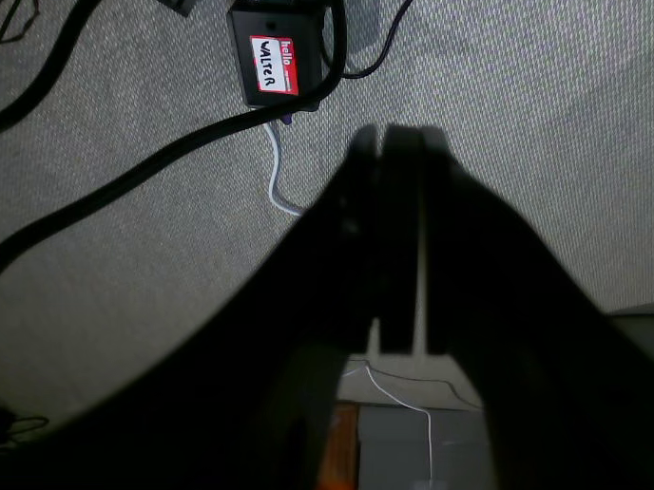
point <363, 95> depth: 62.0 cm.
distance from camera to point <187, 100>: 69.6 cm.
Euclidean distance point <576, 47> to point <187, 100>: 48.3 cm.
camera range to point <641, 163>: 64.5 cm.
